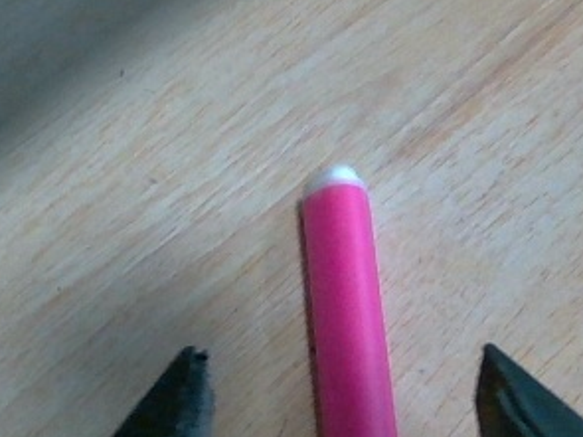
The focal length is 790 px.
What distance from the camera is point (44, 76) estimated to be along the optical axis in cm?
20.8

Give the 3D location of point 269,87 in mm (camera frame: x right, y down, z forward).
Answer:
(-6, -34, 204)

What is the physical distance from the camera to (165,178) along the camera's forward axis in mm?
194

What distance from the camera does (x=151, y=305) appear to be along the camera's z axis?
0.181 m

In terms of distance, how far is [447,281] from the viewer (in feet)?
0.599

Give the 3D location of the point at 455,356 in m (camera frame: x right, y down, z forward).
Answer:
(0.036, 0.030, 0.175)

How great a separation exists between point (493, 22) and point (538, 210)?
0.054 m

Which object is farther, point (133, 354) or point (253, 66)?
point (253, 66)

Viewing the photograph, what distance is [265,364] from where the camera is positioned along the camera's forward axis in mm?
175

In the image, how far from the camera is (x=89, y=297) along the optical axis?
0.182 m

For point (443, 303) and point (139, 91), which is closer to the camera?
point (443, 303)

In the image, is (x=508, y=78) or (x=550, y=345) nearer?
(x=550, y=345)

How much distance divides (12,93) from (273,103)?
70 millimetres

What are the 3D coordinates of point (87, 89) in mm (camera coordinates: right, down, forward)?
(-54, -34, 206)

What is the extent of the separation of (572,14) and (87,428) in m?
0.160

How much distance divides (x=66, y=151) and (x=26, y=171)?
1.1 centimetres

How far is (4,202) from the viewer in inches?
7.58

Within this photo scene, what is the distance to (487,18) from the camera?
21.1 centimetres

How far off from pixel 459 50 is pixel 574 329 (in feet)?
0.253

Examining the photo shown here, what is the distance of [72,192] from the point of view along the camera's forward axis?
0.634ft

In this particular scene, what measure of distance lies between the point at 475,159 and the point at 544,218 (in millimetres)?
22
